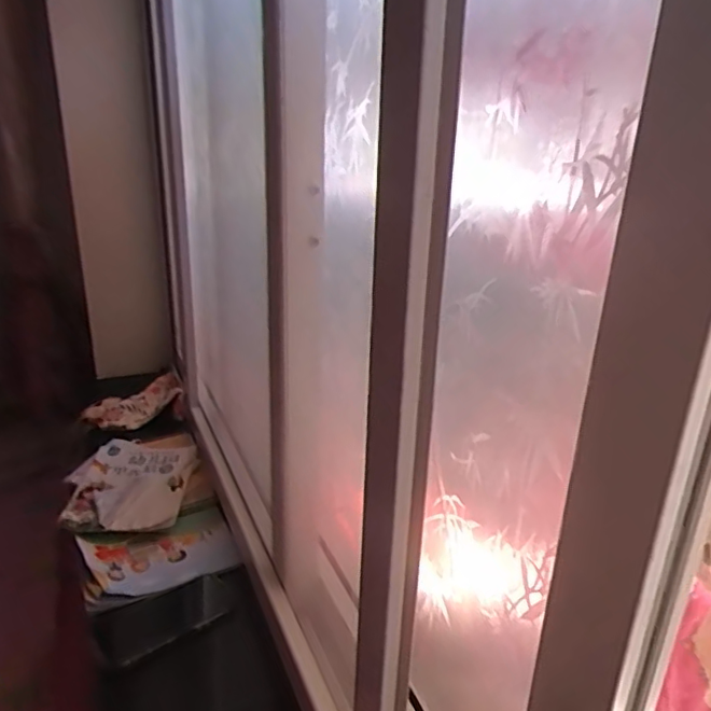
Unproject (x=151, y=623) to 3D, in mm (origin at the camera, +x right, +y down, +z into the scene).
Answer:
(-247, 324, 726)

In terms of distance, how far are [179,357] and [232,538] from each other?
20.96 inches

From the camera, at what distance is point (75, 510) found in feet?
2.960

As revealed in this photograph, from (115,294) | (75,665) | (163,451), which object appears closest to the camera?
(163,451)

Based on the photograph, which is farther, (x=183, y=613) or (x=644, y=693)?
(x=183, y=613)

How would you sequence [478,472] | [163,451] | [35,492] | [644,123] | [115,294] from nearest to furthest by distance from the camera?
[644,123] < [478,472] < [163,451] < [115,294] < [35,492]

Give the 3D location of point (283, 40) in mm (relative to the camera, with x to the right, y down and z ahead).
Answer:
(-61, -267, 507)

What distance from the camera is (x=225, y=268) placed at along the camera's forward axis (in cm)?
96.9

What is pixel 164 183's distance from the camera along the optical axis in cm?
127.6

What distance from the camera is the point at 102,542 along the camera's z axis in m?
0.856

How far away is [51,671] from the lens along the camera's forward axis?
1159mm

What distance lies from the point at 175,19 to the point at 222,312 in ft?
1.447

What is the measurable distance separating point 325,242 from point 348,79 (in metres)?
0.148

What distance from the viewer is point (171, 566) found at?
82.4 centimetres

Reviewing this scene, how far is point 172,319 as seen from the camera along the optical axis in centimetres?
132.6

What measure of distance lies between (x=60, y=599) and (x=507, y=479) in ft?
3.798

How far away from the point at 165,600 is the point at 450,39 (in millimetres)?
727

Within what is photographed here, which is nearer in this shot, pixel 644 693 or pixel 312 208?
pixel 644 693

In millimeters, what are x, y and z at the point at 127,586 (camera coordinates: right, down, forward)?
(-295, 300, 777)

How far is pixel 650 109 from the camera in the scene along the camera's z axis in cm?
24.0

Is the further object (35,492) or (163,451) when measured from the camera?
(35,492)

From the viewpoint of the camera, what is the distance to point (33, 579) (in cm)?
123.5

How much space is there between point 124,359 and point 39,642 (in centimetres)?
59.8
